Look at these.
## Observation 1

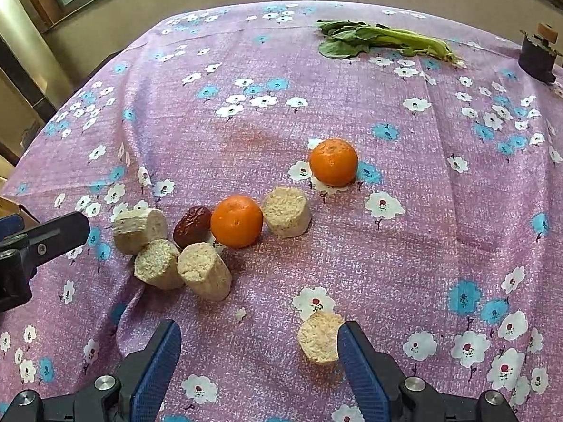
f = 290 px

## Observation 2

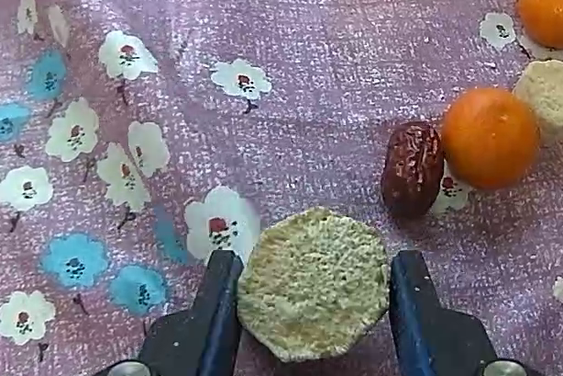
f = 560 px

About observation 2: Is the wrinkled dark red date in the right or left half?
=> Right
